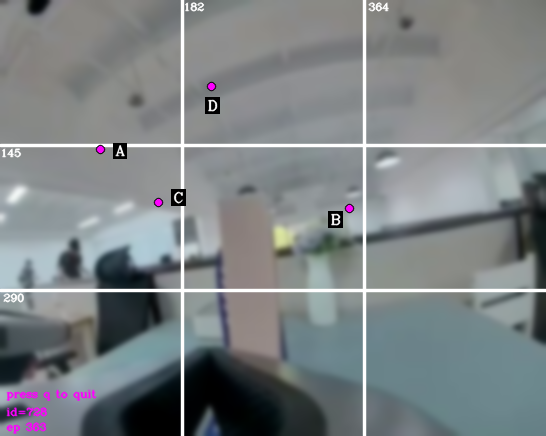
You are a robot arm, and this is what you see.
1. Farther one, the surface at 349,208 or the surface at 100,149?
The surface at 349,208.
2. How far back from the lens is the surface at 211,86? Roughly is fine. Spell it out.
Three hundred one centimetres.
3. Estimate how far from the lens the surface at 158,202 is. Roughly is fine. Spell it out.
Three hundred ninety-seven centimetres.
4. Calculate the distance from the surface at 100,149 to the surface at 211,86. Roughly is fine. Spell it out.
Two hundred six centimetres.
